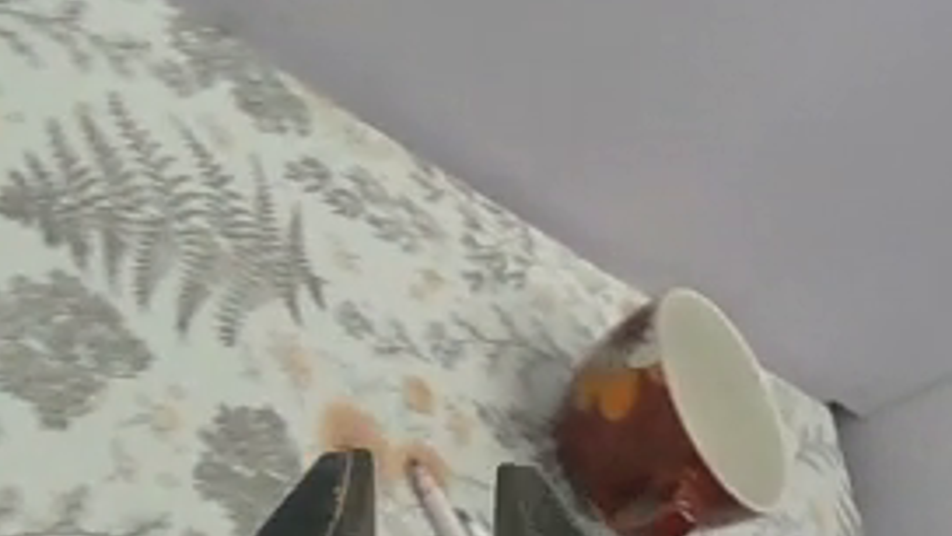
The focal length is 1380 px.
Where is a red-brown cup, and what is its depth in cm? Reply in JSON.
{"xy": [670, 425], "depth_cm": 58.9}
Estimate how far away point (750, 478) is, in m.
0.629
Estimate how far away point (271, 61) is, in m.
0.611
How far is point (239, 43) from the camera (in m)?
0.596
